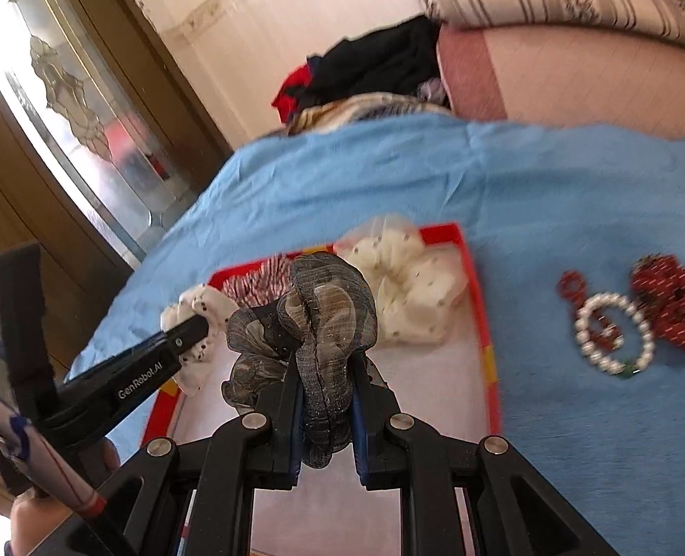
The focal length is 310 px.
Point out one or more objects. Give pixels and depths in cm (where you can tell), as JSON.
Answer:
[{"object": "grey sheer scrunchie", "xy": [328, 305], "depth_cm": 10.3}, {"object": "red scrunchie", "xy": [675, 305]}, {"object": "pearl bracelet", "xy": [614, 330]}]

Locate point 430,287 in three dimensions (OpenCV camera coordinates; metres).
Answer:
(0.061, 0.006, 0.207)

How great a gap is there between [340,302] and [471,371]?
12.9 cm

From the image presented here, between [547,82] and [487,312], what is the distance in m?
0.437

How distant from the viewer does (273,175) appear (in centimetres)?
54.7

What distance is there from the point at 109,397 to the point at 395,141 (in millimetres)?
490

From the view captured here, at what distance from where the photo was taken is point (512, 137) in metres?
0.371

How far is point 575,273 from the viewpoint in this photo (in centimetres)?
19.0

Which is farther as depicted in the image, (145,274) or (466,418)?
(145,274)

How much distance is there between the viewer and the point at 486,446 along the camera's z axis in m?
0.064

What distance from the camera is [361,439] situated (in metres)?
0.073

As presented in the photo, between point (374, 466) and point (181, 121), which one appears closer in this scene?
point (374, 466)

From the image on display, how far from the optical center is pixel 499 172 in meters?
0.307

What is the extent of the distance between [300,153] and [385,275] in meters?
0.407

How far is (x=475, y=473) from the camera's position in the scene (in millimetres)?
60

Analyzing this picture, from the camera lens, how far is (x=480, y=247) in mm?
257

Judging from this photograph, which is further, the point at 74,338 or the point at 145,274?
the point at 74,338

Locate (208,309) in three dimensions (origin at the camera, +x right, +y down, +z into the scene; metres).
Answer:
(-0.099, 0.023, 0.213)
